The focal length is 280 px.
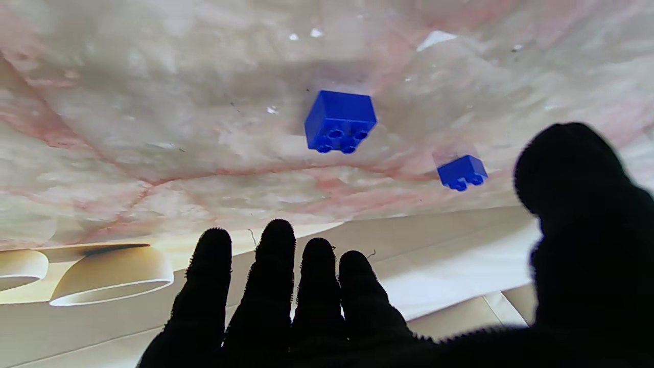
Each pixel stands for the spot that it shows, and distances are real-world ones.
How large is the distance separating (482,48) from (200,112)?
156 millimetres

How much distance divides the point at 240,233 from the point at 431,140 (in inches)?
10.11

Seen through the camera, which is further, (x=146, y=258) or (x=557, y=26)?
(x=146, y=258)

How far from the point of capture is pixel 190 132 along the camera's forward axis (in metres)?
0.18

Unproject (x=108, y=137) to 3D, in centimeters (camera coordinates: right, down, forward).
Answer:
(-12.9, -2.8, 17.0)

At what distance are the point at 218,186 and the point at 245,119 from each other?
103mm

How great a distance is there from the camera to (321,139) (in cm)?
16.5

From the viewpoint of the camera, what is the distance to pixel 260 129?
0.596 ft

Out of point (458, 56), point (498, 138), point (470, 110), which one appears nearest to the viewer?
point (458, 56)

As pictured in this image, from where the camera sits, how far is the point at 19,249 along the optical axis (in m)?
0.32

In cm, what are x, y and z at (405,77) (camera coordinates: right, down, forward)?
(4.8, -5.9, 15.4)

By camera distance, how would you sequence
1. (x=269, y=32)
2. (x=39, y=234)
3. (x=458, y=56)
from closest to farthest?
1. (x=269, y=32)
2. (x=458, y=56)
3. (x=39, y=234)

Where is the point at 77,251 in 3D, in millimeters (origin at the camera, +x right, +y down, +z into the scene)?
(-293, 83, 336)

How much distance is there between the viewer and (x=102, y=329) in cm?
27.5

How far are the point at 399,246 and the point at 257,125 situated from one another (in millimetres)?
297

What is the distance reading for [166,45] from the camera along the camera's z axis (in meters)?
0.12

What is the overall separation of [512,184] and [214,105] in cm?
37.9

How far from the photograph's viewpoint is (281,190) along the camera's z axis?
11.10 inches

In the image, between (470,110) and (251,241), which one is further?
(251,241)

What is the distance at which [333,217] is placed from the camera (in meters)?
0.39

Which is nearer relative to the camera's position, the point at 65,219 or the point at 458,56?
the point at 458,56

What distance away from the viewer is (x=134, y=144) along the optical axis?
0.18 m

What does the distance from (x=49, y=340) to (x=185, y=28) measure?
334 mm
